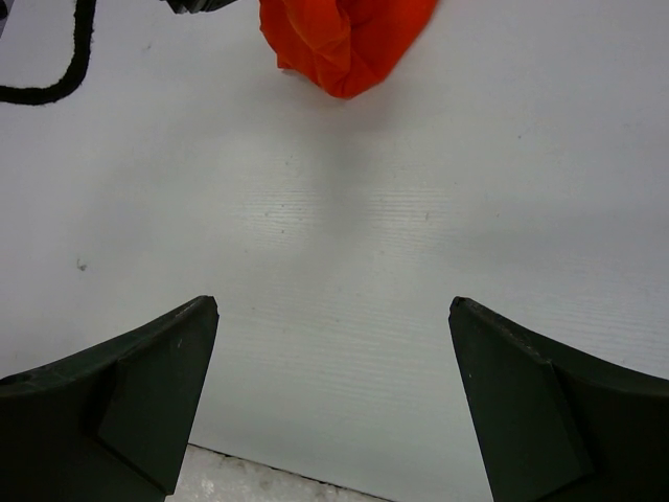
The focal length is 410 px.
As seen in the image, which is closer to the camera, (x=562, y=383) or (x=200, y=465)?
(x=562, y=383)

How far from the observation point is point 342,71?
359mm

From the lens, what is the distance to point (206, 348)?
0.139 m

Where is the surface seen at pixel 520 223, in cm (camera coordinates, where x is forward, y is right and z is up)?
(31.4, 14.5, 2.0)

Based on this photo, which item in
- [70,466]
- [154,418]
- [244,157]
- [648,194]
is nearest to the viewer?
[70,466]

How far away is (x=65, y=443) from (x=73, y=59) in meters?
0.621

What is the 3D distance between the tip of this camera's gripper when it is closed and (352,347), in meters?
0.190

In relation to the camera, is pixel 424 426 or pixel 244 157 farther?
pixel 244 157

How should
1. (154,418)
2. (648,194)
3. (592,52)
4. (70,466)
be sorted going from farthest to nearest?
(592,52)
(648,194)
(154,418)
(70,466)

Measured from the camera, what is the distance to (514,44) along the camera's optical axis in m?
0.352

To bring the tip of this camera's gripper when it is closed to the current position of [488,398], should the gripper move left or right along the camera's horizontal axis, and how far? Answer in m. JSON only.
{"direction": "right", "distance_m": 0.042}

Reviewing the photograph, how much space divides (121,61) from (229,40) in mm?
153

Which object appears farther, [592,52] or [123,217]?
[123,217]

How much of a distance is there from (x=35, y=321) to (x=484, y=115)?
1.631 feet

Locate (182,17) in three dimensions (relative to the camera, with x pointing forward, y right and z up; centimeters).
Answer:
(49.0, -17.9, 27.9)

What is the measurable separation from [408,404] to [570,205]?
0.192 metres

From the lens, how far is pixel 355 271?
34.5 centimetres

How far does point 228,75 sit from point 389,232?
25.6 centimetres

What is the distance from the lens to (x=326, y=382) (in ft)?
1.078

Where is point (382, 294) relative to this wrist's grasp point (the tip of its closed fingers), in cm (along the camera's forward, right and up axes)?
(18.4, 4.1, -1.6)

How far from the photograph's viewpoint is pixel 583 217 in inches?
11.86

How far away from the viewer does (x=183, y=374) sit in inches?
4.65

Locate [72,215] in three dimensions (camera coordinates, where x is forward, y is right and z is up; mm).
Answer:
(462, -292, 38)

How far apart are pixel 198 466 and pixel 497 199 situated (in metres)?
0.330

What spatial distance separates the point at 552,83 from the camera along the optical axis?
33.4 centimetres

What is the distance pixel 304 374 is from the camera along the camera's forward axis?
1.101 ft

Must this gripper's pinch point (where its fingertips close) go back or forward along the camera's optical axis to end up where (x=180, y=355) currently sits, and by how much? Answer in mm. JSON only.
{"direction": "back", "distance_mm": 33}
